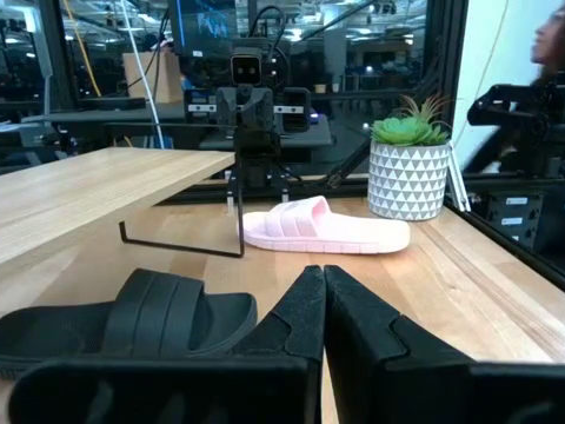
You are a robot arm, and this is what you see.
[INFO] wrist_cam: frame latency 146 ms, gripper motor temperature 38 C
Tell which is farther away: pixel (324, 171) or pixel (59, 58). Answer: pixel (59, 58)
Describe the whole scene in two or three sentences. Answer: A pink slide sandal and a black slide sandal lie on a light wooden table, with a potted plant standing near the back and a raised wooden shelf on the left. Black gripper fingers reach in from the bottom of the view. Behind the table are robotic equipment, dark windows and part of a person at the right edge.
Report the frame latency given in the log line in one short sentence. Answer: The frame latency is 146 ms.
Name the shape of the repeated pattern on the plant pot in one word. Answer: Triangle
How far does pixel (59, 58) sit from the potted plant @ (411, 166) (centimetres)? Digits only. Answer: 104.3
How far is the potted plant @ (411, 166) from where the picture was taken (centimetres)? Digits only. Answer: 61.7
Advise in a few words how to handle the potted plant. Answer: Grip the pot gently, keep upright.
